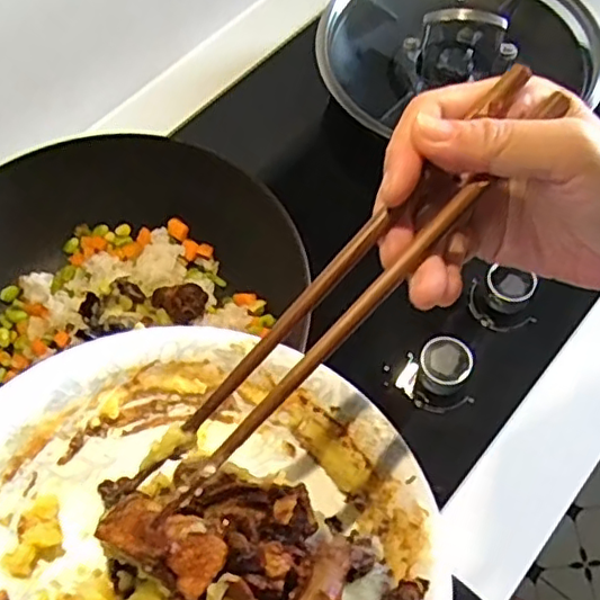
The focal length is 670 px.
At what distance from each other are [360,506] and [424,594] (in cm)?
4.7

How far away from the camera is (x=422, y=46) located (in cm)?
68.4

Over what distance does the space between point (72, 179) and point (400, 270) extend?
0.36 meters

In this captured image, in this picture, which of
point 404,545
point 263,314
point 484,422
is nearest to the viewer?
point 404,545

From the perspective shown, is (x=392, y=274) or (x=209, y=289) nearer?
(x=392, y=274)

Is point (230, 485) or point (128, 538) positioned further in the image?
point (230, 485)

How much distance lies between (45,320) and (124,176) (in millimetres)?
125

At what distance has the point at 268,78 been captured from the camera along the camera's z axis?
823mm

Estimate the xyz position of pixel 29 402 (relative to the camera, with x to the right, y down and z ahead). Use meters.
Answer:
(-0.111, 0.042, 0.283)

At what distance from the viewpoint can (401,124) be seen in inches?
9.99

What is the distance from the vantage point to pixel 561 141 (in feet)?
0.78

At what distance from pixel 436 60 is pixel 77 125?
1.269 feet

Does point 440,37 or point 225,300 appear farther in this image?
point 440,37

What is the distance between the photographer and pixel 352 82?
0.69m

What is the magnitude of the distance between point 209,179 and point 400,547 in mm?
328

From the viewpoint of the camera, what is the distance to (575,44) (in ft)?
2.37

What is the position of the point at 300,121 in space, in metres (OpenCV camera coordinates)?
(0.001, -0.226, 0.853)

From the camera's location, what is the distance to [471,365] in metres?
0.55

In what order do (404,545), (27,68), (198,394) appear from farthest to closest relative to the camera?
(27,68) > (198,394) > (404,545)

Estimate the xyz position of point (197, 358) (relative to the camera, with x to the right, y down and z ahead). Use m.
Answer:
(-0.047, 0.027, 0.314)

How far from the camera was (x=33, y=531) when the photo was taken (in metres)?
0.27

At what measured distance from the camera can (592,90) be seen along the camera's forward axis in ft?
2.31

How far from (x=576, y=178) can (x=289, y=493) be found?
16.0 cm
